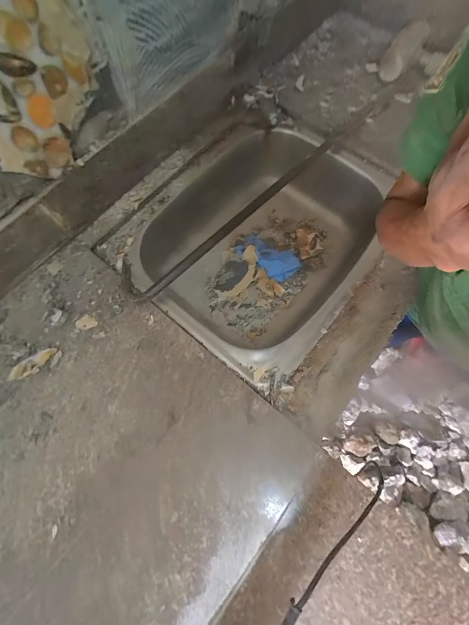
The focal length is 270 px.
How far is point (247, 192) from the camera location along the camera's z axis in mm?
720

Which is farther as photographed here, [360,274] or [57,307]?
[360,274]

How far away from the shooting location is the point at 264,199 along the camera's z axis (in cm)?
55.0

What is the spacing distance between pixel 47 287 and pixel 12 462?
0.950 ft

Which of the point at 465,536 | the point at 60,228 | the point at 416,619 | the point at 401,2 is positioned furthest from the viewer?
the point at 465,536

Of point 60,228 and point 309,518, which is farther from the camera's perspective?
point 60,228

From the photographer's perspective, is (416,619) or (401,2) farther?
(401,2)

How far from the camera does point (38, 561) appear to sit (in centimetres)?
37.4

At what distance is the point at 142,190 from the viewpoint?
57.0 cm

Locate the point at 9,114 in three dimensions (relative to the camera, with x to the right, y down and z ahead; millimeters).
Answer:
(-279, -245, 335)

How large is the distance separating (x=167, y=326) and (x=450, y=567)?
0.550 metres

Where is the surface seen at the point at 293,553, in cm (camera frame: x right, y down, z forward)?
(8.4, 34.2, 38.2)

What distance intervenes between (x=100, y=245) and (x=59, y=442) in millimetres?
359

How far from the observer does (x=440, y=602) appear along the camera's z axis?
36.0 cm

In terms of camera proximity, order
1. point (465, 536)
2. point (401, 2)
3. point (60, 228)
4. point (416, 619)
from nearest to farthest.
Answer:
1. point (416, 619)
2. point (60, 228)
3. point (401, 2)
4. point (465, 536)

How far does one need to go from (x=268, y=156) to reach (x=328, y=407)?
1.983ft

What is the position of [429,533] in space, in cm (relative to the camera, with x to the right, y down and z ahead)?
(72.8, 82.2, 100.6)

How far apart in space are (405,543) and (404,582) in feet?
0.148

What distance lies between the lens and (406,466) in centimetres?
111.4

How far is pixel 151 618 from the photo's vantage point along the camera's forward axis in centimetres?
35.7

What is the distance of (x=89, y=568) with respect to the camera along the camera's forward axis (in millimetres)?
373

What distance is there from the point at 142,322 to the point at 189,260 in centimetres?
14.1

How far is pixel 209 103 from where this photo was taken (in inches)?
23.24
